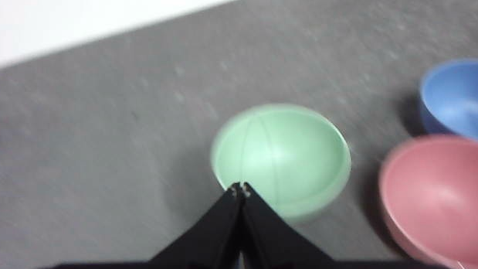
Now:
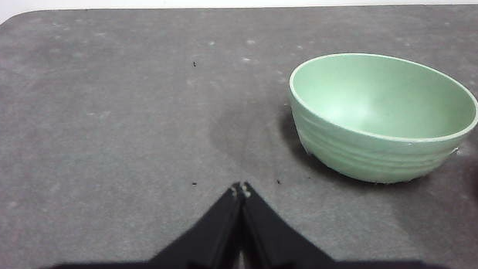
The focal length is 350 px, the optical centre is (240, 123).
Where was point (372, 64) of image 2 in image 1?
[276, 114]
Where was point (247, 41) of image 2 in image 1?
[176, 70]
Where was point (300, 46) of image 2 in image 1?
[224, 65]
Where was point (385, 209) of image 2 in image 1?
hidden
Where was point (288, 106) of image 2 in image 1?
hidden
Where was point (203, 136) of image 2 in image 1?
[160, 202]
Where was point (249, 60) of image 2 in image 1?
[182, 98]
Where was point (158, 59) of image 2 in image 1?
[102, 119]
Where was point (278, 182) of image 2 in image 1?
hidden
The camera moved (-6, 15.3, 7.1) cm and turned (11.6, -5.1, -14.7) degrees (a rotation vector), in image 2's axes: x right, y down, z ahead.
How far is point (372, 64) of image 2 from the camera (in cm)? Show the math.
Match in image 1: (276, 114)
Lens distortion: small
With the camera's turn undone = (276, 114) rotated by (-11.6, 5.1, 14.7) degrees = (300, 199)
Parallax in y = 199 - 64 = 135 px
Pixels from centre = 199 - 123 = 76 px
Depth = (focal length * move down - pixels from centre * move ahead) / parallax = (350 * 15.3 - 76 * 7.1) / 135 = (5355 - 539.6) / 135 = 4815.4 / 135 = 35.7 cm
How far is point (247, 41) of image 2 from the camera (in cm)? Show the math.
Match in image 1: (176, 70)
Lens distortion: small
With the camera's turn undone = (176, 70) rotated by (-11.6, 5.1, 14.7) degrees = (214, 131)
Parallax in y = 131 - 41 = 90 px
Pixels from centre = 131 - 123 = 8 px
Depth = (focal length * move down - pixels from centre * move ahead) / parallax = (350 * 15.3 - 8 * 7.1) / 90 = (5355 - 56.8) / 90 = 5298.2 / 90 = 58.9 cm
